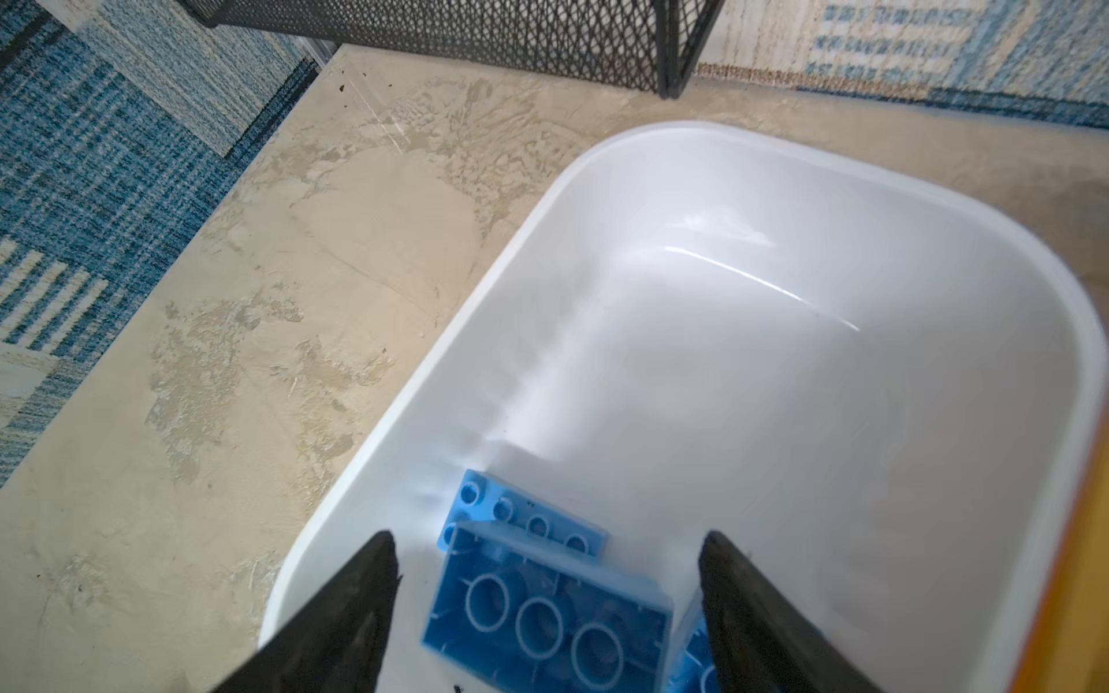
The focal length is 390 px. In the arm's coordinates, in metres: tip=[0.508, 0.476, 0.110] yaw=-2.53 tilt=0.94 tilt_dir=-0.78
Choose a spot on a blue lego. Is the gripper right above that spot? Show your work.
Blue lego: at (552, 624)
Where the gripper would land: (558, 561)
Gap right in the picture: about -0.003 m
Gap up in the picture: about -0.014 m
Picture right, in the arm's axes = (cos(yaw), sin(yaw)) = (cos(-2.53), sin(-2.53)) = (-0.819, -0.574)
Picture up, in the arm's axes = (-sin(yaw), cos(yaw)) = (0.574, -0.819)
Move = gap right * picture right + gap up * picture up = -0.003 * (-0.819, -0.574) + (-0.014) * (0.574, -0.819) = (-0.006, 0.013) m
Target = tip + move = (0.508, 0.476) + (-0.006, 0.013) = (0.502, 0.489) m
Distance to move = sqrt((-0.006)^2 + 0.013^2) = 0.014 m
Lined up (within 0.02 m)? 0.014 < 0.02, so yes
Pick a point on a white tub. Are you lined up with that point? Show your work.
White tub: at (764, 342)
Where the gripper would land: (558, 561)
Gap right in the picture: about 0.084 m
Gap up in the picture: about 0.079 m
Picture right, in the arm's axes = (cos(yaw), sin(yaw)) = (cos(-2.53), sin(-2.53)) = (-0.819, -0.574)
Picture up, in the arm's axes = (-sin(yaw), cos(yaw)) = (0.574, -0.819)
Move = gap right * picture right + gap up * picture up = 0.084 * (-0.819, -0.574) + 0.079 * (0.574, -0.819) = (-0.023, -0.113) m
Target = tip + move = (0.508, 0.476) + (-0.023, -0.113) = (0.485, 0.363) m
Distance to move = sqrt((-0.023)^2 + (-0.113)^2) = 0.115 m
Lined up (within 0.02 m)? 0.115 >= 0.02, so no
